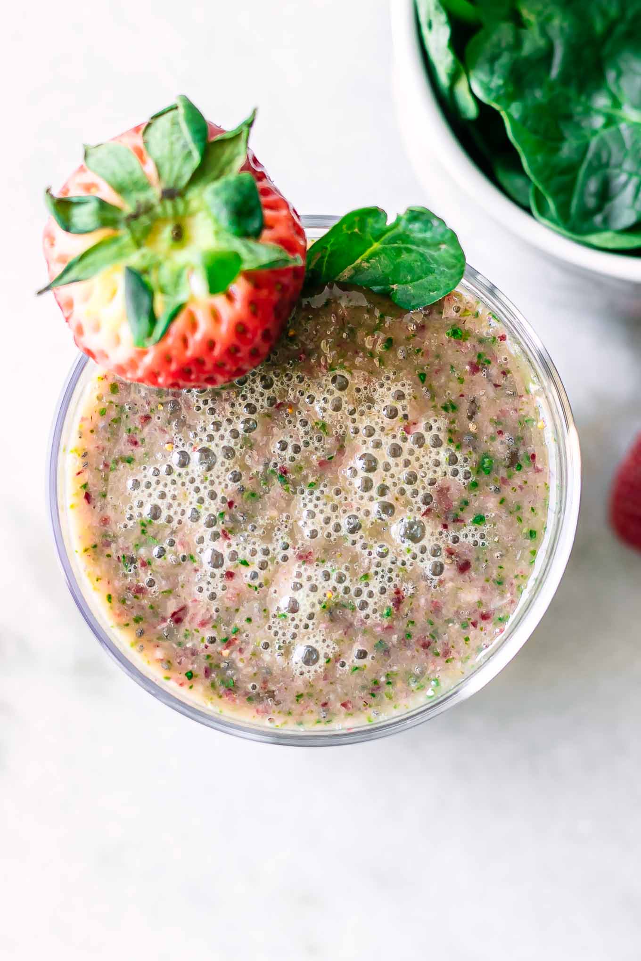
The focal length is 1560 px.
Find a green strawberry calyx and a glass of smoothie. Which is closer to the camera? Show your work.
Green strawberry calyx: pixel (171, 219), depth ~ 21.0 cm
Glass of smoothie: pixel (326, 516), depth ~ 24.4 cm
Comparison: 21.0 < 24.4
Closer to the camera: green strawberry calyx
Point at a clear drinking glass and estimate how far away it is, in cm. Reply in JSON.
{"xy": [517, 620], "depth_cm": 24.9}
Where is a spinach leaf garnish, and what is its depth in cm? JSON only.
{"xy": [390, 255], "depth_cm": 22.8}
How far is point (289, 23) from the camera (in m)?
0.267
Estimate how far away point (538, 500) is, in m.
0.246
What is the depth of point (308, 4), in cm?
26.6
